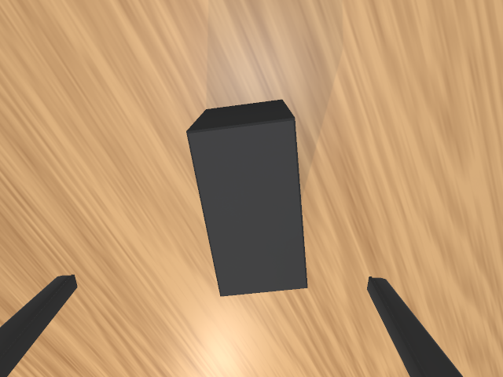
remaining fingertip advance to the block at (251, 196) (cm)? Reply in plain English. Ignoring sideways offset, the block at (251, 196) is ahead of the fingertips along the approach axis by 5.2 cm.
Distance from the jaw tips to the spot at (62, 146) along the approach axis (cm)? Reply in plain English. For the fingertips to be even with the spot at (62, 146), the arm must advance 11.6 cm.
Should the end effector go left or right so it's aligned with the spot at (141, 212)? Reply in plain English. For alignment with the spot at (141, 212), the direction of travel is left.
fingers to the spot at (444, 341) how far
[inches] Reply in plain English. The Euclidean distance from the gripper fingertips to the spot at (444, 341) is 10.2 in.
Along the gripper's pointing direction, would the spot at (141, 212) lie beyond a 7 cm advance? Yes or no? Yes.
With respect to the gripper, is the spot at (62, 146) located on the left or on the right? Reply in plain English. To grasp the spot at (62, 146), the jaws have to slide left.
